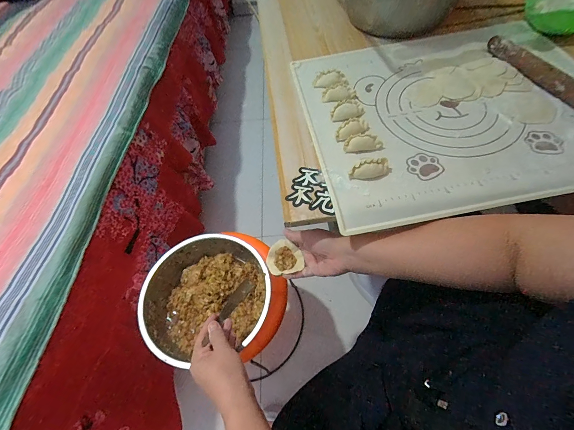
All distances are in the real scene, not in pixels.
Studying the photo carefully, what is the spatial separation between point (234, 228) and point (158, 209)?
1.408 feet

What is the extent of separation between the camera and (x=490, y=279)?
320 mm

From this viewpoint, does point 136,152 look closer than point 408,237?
No

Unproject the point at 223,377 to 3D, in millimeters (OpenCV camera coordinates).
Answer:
(-77, 197, 330)

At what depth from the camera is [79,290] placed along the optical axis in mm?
465

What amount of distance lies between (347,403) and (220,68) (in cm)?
129.6

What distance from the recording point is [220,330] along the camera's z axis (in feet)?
1.299

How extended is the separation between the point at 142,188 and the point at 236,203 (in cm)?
47.3

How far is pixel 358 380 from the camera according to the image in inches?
19.16

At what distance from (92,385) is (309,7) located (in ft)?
2.946

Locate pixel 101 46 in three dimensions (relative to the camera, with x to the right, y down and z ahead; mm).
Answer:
(-490, -446, 719)

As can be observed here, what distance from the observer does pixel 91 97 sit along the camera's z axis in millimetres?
632

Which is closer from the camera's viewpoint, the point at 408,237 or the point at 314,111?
the point at 408,237

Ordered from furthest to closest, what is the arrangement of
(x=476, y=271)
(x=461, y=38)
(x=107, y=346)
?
(x=461, y=38) → (x=107, y=346) → (x=476, y=271)

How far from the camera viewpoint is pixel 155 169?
702 millimetres

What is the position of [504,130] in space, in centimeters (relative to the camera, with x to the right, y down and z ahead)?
(34.2, -13.3, 42.7)

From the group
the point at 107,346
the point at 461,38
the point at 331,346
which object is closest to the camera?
the point at 107,346

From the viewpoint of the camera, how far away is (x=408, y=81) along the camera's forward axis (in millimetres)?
503

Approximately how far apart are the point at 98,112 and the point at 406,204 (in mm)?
660

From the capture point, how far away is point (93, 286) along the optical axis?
0.492m

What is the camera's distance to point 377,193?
15.11 inches

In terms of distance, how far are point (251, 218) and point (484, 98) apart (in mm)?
828

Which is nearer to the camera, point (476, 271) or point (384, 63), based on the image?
point (476, 271)
